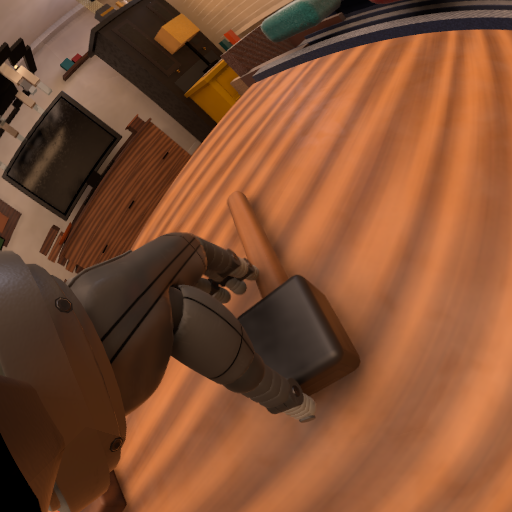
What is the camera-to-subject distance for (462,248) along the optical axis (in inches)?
4.58

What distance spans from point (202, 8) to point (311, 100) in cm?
365.4

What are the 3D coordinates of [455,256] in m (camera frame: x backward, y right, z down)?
(-0.118, 0.119, 0.000)

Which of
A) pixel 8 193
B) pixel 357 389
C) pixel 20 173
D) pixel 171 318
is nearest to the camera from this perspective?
pixel 171 318

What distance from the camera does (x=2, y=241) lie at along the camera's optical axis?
6.768 feet

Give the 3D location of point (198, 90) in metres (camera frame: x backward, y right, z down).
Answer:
(-2.163, -0.592, -1.704)

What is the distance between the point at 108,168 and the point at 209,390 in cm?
270.8

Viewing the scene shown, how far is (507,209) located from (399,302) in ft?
0.323

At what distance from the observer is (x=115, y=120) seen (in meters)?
2.688

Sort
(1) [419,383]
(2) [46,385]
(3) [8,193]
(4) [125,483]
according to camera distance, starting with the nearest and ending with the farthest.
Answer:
(2) [46,385], (1) [419,383], (4) [125,483], (3) [8,193]

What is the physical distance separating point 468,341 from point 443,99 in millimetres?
225

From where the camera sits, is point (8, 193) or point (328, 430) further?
point (8, 193)

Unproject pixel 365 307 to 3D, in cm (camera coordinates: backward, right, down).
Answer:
(-14.4, 6.8, 3.2)

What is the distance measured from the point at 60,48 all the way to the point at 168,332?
165.53 inches

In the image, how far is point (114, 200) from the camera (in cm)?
228.7

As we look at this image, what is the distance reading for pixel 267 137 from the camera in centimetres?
34.4

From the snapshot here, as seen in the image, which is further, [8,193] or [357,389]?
[8,193]

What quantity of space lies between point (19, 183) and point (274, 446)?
305.4 centimetres

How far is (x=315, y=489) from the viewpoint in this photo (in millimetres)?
100

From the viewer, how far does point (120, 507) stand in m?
0.157

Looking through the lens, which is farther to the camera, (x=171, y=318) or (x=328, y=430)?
(x=328, y=430)

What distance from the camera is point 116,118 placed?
105.78 inches

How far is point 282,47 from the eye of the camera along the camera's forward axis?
1737 mm
